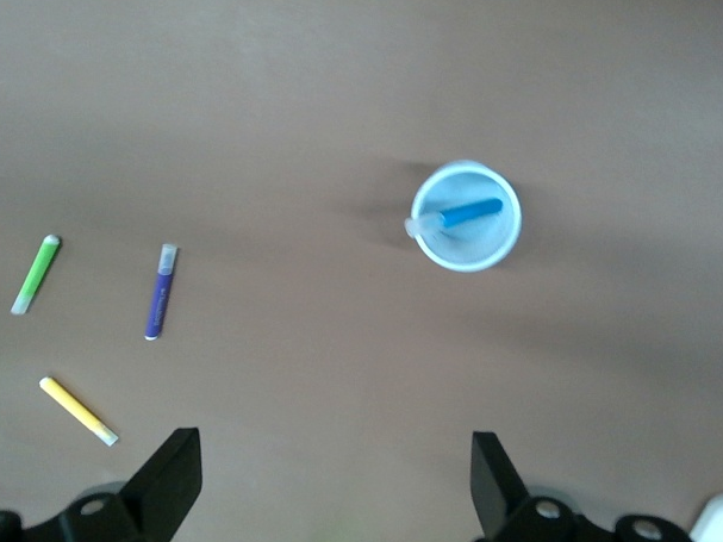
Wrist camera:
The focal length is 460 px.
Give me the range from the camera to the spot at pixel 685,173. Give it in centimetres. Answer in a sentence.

It's about 42.9 centimeters away.

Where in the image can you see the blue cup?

471,248

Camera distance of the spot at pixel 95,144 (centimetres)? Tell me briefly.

53.2 centimeters from the camera.

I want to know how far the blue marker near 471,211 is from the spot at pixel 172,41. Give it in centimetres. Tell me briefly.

35.4 centimeters

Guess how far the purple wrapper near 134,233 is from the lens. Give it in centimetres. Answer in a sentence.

I don't see the purple wrapper anywhere in the frame.

